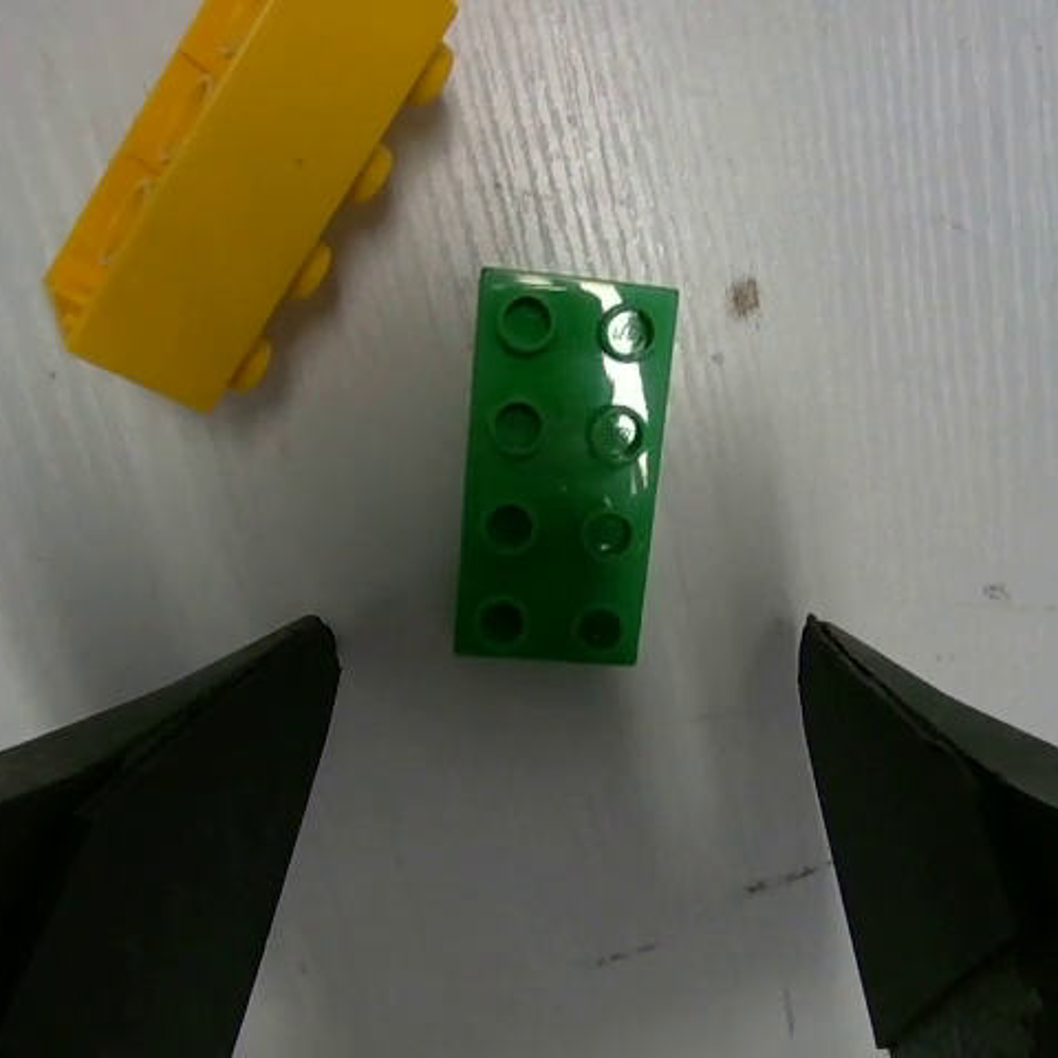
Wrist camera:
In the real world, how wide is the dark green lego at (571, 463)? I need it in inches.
1.2
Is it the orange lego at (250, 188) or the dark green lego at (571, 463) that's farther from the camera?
dark green lego
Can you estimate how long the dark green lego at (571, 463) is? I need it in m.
0.061
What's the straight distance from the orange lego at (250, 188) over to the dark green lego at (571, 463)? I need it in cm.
5.9
